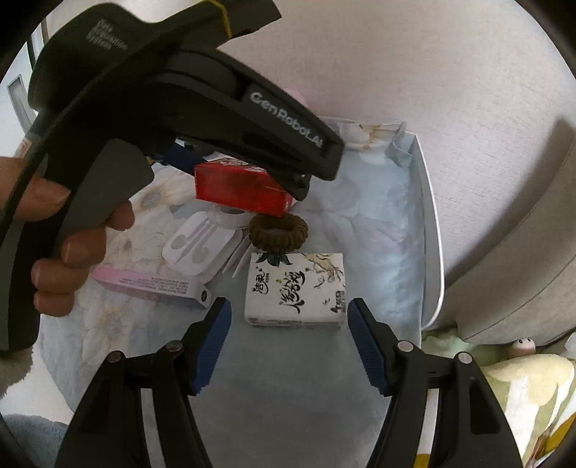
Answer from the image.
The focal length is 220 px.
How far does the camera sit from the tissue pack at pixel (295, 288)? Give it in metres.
approx. 0.125 m
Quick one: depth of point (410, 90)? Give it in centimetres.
approx. 14.7 cm
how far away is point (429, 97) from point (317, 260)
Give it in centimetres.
approx. 19.4 cm
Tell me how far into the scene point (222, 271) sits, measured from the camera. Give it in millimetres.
approx. 154 mm
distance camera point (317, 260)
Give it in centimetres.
approx. 13.4 cm
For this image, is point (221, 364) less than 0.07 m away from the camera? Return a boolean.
false
